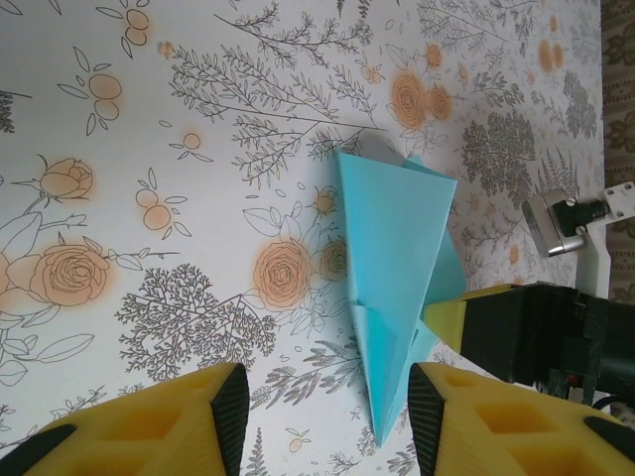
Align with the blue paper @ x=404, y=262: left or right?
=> right
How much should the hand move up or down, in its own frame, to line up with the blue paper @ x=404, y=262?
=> down by 43 millimeters
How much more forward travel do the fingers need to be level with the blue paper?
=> about 135 millimeters
